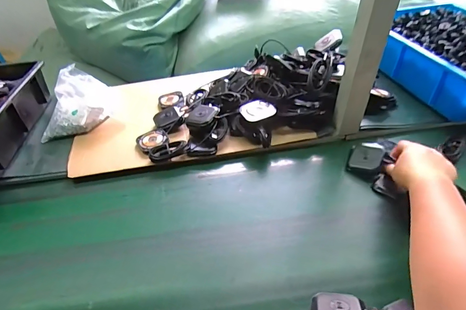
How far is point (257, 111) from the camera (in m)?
0.594
